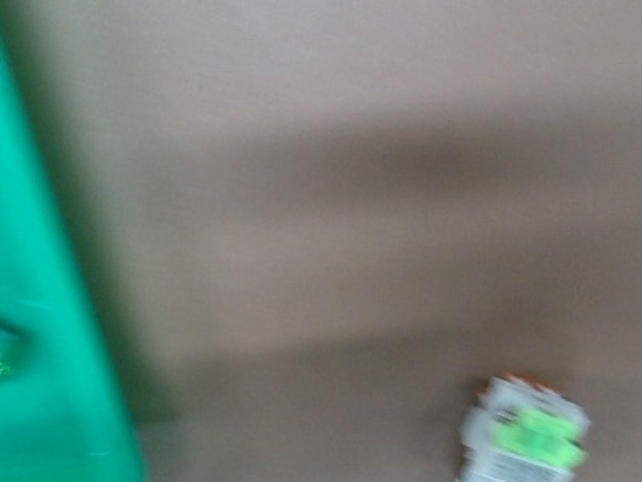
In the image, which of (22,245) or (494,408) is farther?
(494,408)

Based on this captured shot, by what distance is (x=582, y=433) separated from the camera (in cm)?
27.2

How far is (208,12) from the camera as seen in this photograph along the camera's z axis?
0.23 m

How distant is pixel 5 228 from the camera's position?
0.26 m

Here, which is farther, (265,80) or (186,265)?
(186,265)

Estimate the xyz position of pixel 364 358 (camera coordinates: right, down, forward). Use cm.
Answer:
(1.8, 4.8, 26.7)

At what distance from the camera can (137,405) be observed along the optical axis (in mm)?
278

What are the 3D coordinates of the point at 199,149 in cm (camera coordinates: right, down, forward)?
(-4.4, -3.3, 24.5)

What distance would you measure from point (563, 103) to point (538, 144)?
1.7cm

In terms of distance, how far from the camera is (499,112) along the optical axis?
0.23m

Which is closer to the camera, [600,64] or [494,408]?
[600,64]

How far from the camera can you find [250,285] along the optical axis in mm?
260

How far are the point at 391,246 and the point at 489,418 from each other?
79 millimetres

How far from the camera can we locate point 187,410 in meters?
0.28

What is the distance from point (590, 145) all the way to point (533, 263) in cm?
4.9

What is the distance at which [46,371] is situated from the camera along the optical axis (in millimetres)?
274

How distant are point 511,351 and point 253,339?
106 millimetres

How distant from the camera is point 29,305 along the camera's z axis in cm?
26.6

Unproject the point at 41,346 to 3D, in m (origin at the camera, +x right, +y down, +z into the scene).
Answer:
(-0.113, 0.043, 0.271)

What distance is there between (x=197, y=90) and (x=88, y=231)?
0.228 ft

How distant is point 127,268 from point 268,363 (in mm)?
67
